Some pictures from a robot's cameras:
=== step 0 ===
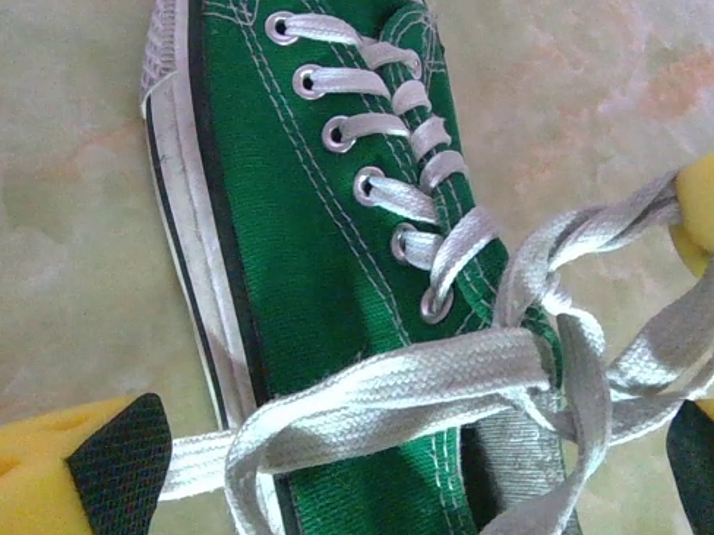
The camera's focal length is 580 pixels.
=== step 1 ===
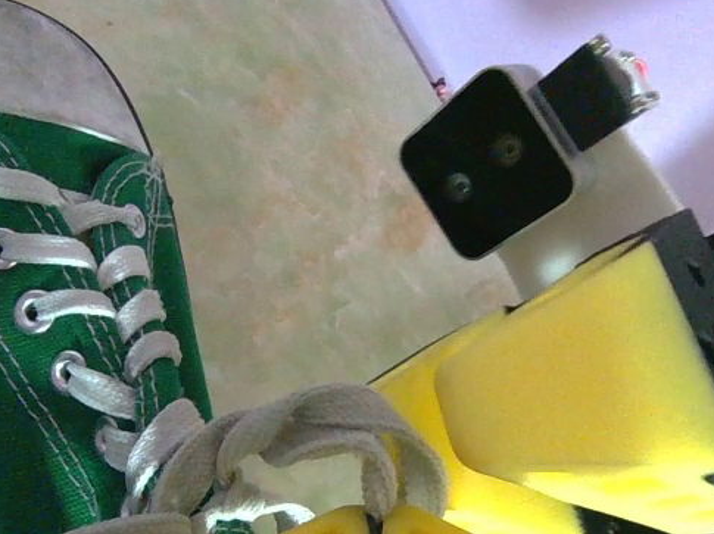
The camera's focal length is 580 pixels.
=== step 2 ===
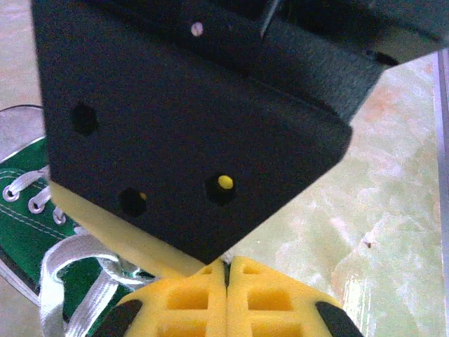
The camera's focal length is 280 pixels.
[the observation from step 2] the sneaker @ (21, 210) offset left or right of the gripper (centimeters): left: 12
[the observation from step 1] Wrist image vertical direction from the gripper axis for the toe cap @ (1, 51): up
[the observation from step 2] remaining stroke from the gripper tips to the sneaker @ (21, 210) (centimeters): 5
